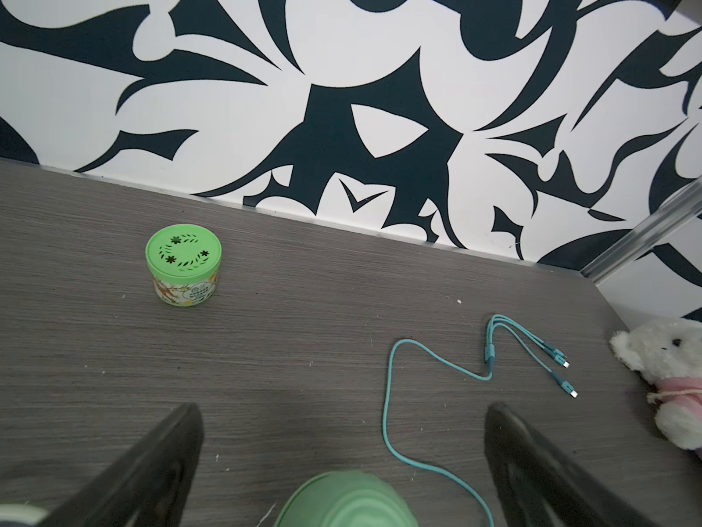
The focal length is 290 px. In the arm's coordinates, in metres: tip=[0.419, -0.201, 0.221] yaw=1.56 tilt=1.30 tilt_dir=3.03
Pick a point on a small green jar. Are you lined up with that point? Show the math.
Small green jar: pixel (181, 249)
Where the gripper would land, going straight down: (252, 517)
Offset right in the image ≈ -0.115 m
Offset up in the image ≈ 0.183 m
Image right, in the arm's axes = (cos(yaw), sin(yaw)) = (cos(1.56), sin(1.56)) = (0.011, 1.000)
Image up, in the arm's axes = (-sin(yaw), cos(yaw)) = (-1.000, 0.011)
Move = offset right × image right + offset up × image up = -0.115 × (0.011, 1.000) + 0.183 × (-1.000, 0.011) = (-0.184, -0.113) m
Target = tip + move = (0.419, -0.201) + (-0.184, -0.113) = (0.235, -0.314) m
Distance to move = √((-0.184)² + (-0.113)²) = 0.216 m
Lined up (within 0.02 m)? 0.216 ≥ 0.02, so no
